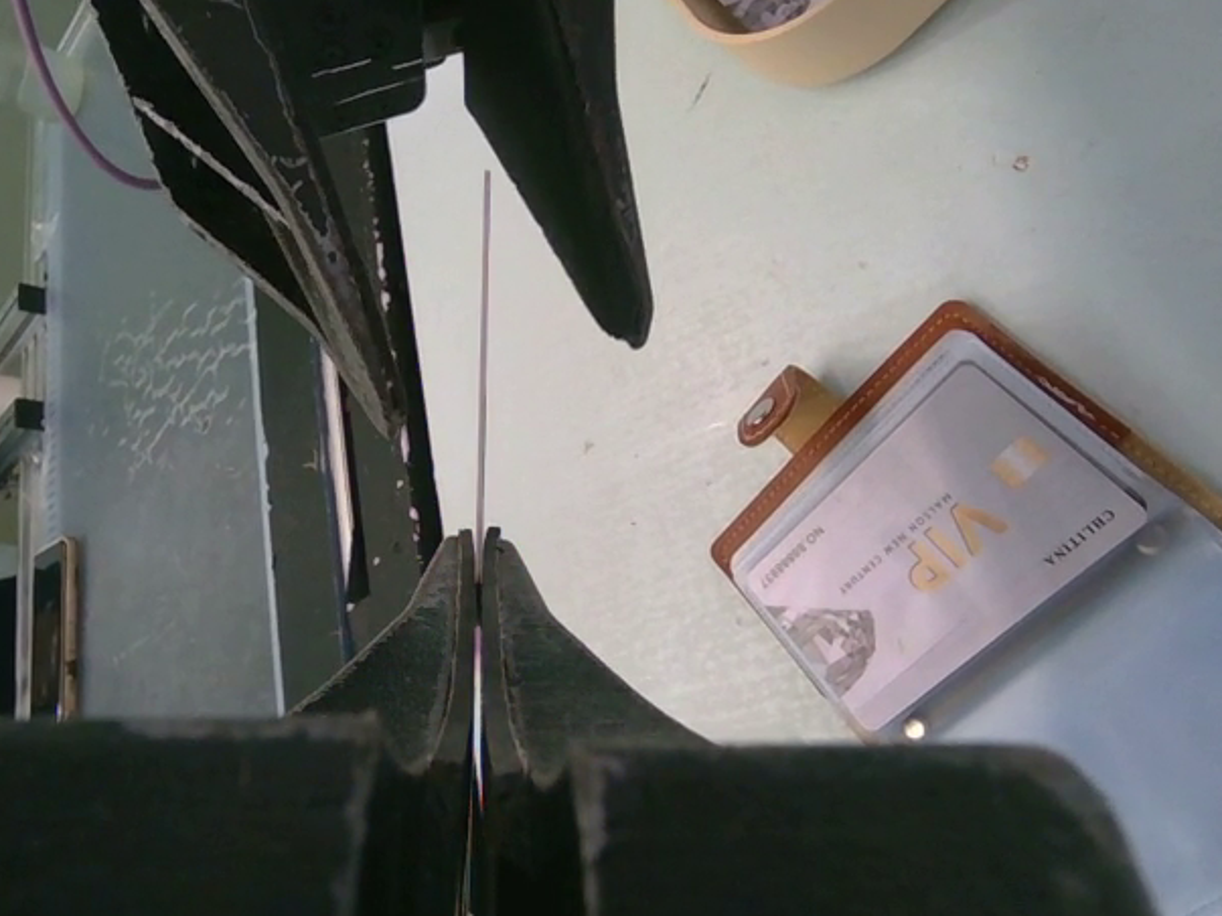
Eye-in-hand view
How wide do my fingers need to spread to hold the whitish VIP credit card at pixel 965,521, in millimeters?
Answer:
53 millimeters
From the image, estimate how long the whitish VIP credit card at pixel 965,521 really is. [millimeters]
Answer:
85 millimeters
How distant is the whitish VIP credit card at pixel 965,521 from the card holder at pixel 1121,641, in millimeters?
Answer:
42 millimeters
